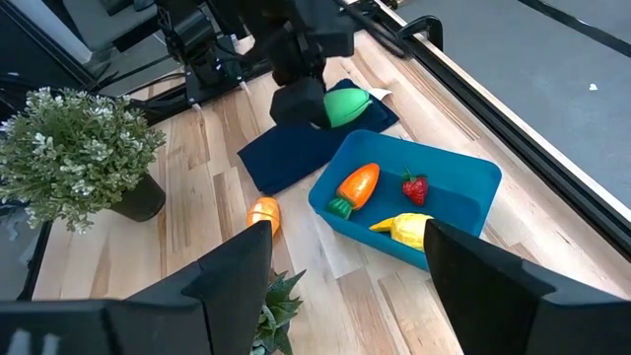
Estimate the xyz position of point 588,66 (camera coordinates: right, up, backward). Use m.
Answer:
(1.288, 0.538, -1.534)

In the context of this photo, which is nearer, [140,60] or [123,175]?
[123,175]

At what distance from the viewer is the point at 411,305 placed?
1.119ft

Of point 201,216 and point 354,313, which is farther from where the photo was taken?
point 201,216

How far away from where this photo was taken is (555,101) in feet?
4.82

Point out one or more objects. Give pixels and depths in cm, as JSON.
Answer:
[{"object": "tupperware", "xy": [463, 182], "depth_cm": 38.0}, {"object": "strawberry", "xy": [414, 187], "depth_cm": 39.0}, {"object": "carrot", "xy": [355, 185], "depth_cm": 40.5}]

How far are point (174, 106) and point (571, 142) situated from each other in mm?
1515

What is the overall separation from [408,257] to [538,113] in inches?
58.16

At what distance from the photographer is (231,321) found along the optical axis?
0.07 metres

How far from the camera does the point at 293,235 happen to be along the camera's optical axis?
1.410 feet

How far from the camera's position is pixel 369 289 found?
1.189 feet

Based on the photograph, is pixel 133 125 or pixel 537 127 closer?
pixel 133 125

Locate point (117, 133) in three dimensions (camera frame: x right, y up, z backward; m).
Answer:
(-0.263, 0.057, -0.410)

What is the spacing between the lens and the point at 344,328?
34.5 centimetres

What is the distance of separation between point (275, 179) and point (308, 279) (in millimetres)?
160

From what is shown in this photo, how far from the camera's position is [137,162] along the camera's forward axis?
41.8 cm

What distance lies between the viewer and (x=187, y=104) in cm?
65.5

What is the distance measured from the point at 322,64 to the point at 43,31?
309.5cm
